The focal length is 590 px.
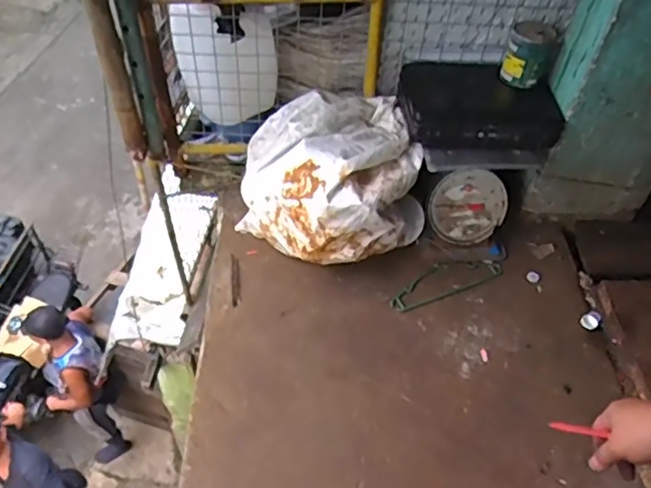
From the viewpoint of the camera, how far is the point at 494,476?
1.299m

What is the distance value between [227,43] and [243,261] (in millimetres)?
595

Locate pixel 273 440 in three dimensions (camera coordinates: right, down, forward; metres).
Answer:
(-0.114, 0.435, 1.306)

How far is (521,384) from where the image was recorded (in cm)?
145.1

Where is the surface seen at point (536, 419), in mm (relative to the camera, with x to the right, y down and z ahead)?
(493, 411, 1383)

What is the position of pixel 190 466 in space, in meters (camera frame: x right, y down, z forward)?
(-0.293, 0.484, 1.282)

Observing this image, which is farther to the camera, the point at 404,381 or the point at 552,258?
the point at 552,258

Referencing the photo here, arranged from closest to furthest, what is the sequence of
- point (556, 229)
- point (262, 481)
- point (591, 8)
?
point (262, 481)
point (591, 8)
point (556, 229)

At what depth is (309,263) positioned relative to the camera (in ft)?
5.209

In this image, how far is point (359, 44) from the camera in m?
1.740

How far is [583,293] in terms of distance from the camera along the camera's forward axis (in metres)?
1.646

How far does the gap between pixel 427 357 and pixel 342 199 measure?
0.453 metres

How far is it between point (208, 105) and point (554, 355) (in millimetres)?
1204

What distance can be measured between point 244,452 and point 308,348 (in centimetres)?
29.5

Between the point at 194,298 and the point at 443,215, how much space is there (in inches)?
49.57

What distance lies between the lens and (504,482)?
4.234ft

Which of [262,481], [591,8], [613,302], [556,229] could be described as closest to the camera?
[262,481]

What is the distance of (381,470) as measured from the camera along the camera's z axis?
1301 millimetres

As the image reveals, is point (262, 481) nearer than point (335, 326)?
Yes

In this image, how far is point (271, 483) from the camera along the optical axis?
4.108 ft

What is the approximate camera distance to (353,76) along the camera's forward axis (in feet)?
6.117

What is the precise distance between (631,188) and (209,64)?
4.049ft
